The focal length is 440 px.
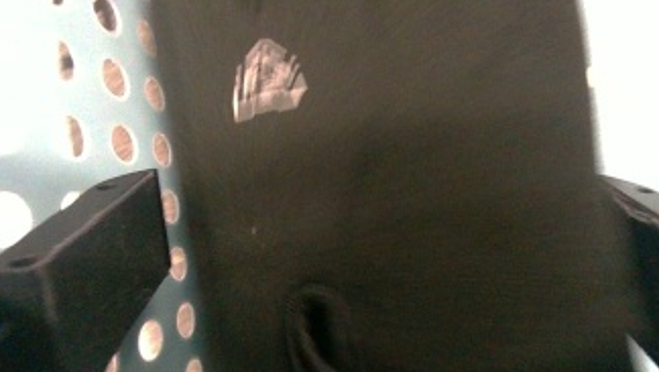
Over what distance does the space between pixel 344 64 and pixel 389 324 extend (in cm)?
6.4

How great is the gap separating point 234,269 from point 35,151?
0.05 meters

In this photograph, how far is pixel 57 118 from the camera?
3.43 inches

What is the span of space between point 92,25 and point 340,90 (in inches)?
2.16

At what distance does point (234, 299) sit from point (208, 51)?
0.06 meters

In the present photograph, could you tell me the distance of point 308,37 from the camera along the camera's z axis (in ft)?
0.39

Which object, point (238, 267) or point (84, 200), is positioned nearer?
point (84, 200)

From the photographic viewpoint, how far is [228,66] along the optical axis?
10.3 cm

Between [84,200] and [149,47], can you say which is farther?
[149,47]

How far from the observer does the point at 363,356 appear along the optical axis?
0.347 ft

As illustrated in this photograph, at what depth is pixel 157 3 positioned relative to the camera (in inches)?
3.95

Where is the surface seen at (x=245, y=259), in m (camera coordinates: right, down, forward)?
(-0.023, 0.020, 0.119)

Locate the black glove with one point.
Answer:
[397, 212]

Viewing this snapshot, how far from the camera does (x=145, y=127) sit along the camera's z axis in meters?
0.10

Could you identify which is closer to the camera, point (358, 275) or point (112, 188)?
point (112, 188)

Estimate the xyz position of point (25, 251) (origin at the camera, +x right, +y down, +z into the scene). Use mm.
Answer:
(-43, 9, 62)

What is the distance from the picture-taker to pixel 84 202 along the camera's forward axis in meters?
0.08

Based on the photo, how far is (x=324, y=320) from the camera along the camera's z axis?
0.362 ft
